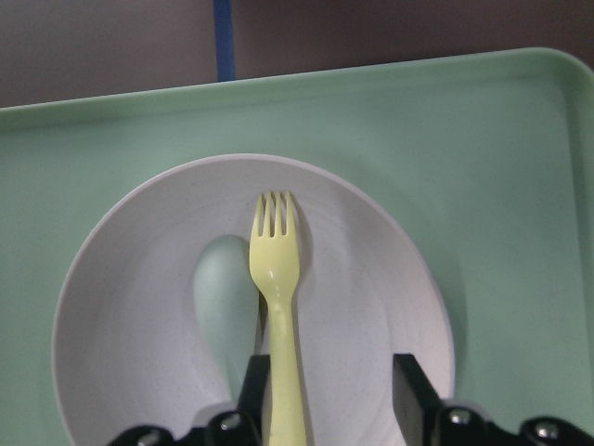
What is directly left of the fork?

A grey-green spoon lies directly to the left of the fork.

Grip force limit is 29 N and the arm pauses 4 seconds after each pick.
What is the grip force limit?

The grip force limit is 29 N.

In this image, is the point at (477, 202) over 100 mm away from the camera?

yes

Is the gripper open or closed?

The gripper is open, with a wide gap between its two fingers.

I'd like the distance from the camera to the mint-green tray at (501, 186).

219 mm

I want to know how far the mint-green tray at (501, 186) is from the grey-green spoon at (223, 297).

151 mm

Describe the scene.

A pale, round dish holding a yellow fork and a grey-green spoon sits on a green tray. The tray is on a dark brownish surface with a blue strip on it. Two black gripper fingers reach in from the bottom of the view.

